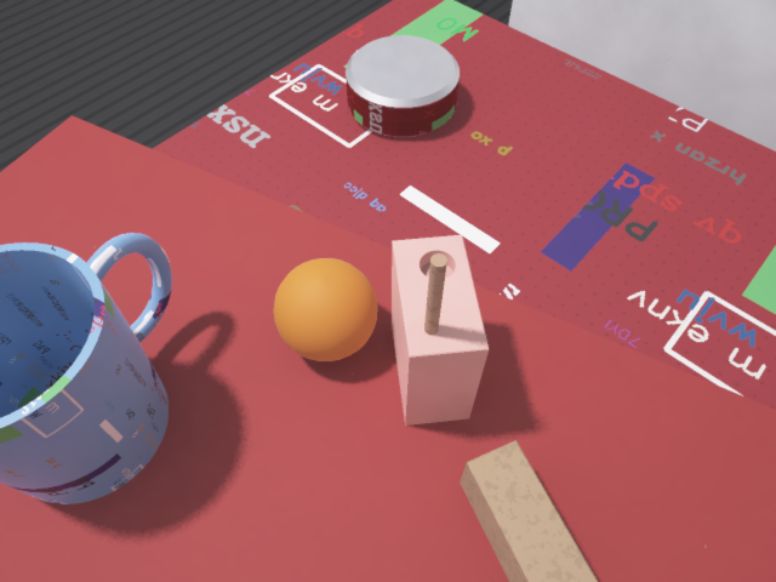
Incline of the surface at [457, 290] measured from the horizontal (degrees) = 0
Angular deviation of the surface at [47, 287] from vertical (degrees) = 1
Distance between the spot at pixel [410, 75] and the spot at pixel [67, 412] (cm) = 32.0
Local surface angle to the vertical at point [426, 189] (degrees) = 90
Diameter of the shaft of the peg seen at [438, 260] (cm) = 0.6
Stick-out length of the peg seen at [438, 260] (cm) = 5.0
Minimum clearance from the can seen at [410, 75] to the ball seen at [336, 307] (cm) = 14.4
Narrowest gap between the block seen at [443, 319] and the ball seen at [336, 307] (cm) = 0.9
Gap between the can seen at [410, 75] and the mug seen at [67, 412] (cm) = 18.9
